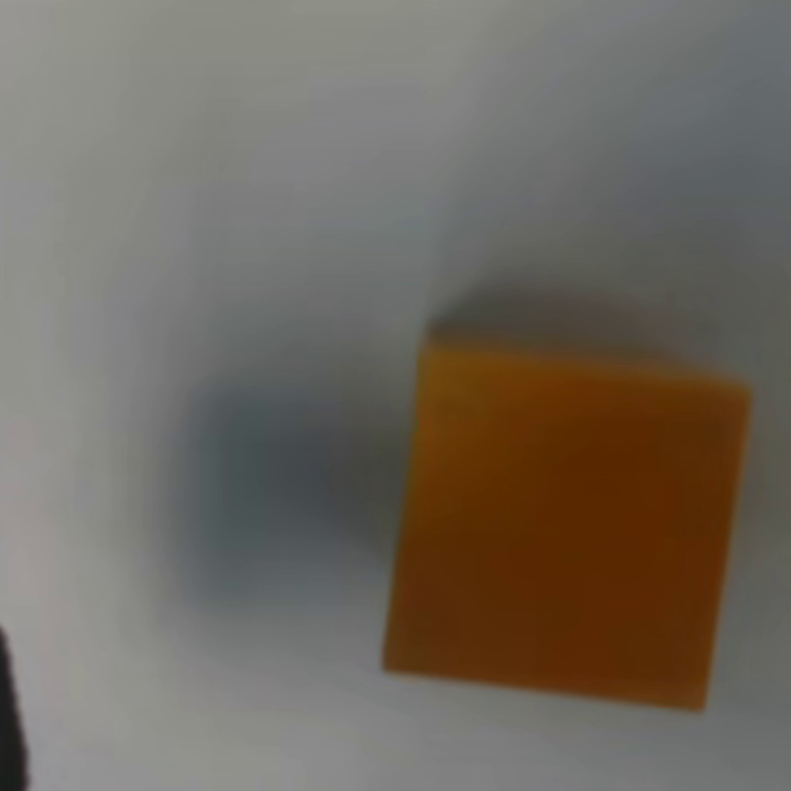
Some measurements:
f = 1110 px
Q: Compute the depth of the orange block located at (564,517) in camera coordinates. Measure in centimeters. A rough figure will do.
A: 14
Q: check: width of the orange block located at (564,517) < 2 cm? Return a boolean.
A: false
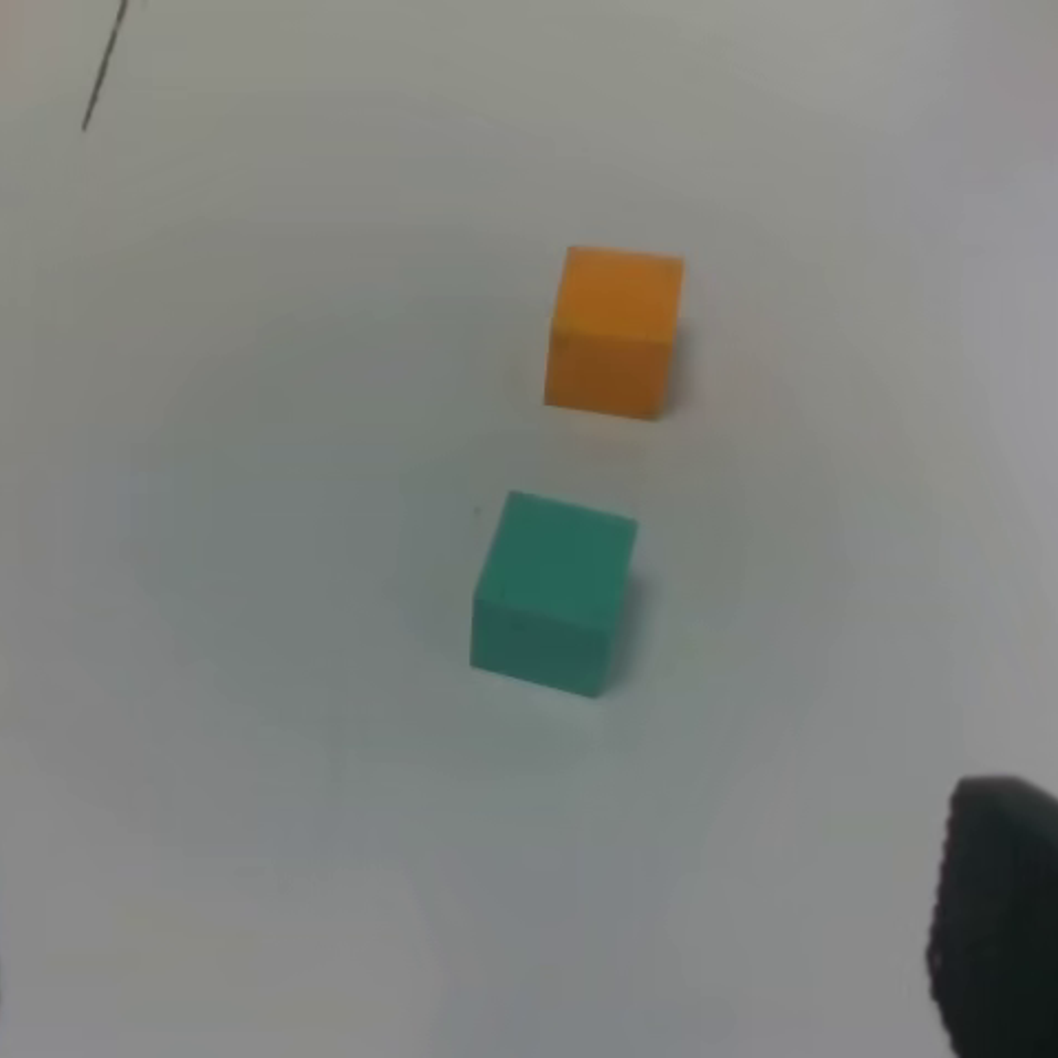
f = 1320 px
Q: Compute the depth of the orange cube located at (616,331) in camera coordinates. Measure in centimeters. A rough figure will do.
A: 44
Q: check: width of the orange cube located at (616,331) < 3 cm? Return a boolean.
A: false
